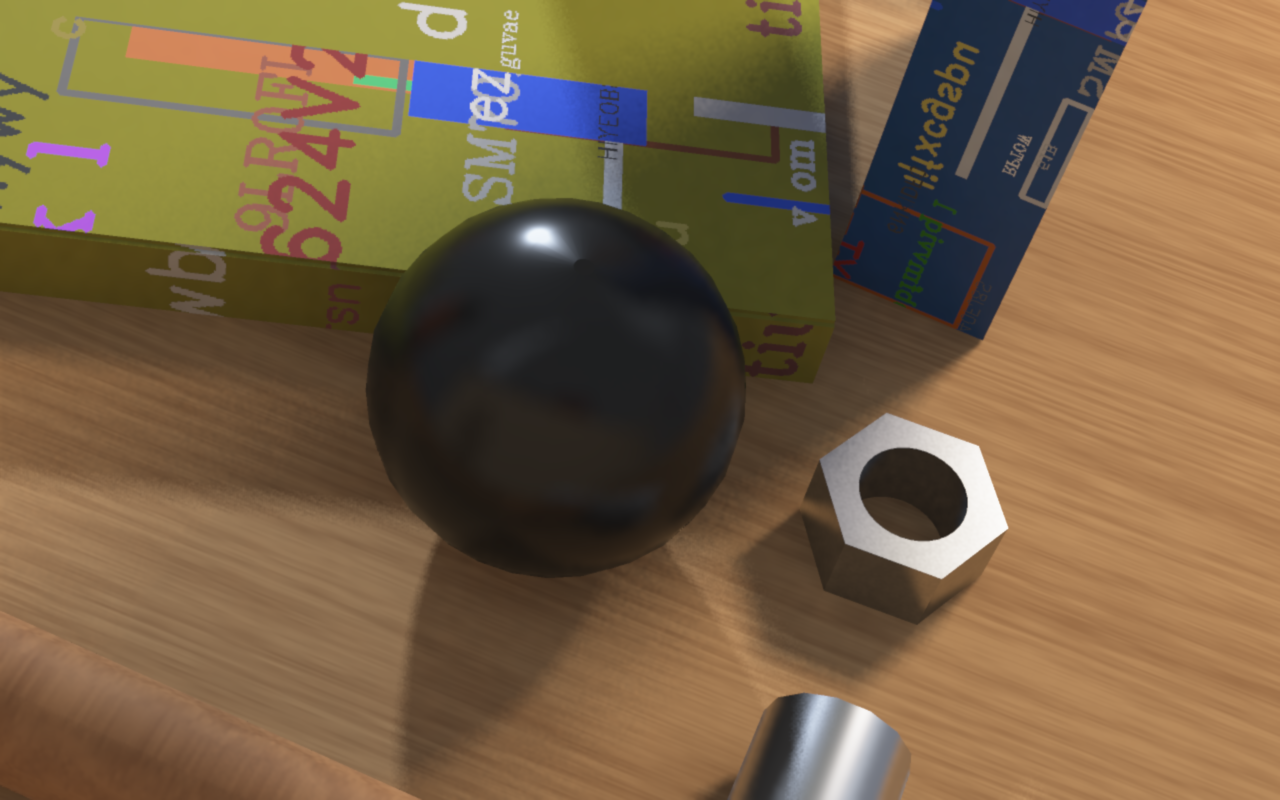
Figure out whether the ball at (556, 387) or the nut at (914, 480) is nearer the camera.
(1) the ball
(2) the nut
(1)
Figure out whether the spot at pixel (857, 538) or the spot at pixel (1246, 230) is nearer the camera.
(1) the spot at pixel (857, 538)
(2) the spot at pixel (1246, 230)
(1)
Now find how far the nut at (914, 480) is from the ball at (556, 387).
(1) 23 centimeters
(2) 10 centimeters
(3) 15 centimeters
(2)
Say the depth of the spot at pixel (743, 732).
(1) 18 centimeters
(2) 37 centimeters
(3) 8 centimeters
(2)
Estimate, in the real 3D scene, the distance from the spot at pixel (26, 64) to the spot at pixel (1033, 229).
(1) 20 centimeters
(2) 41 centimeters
(1)
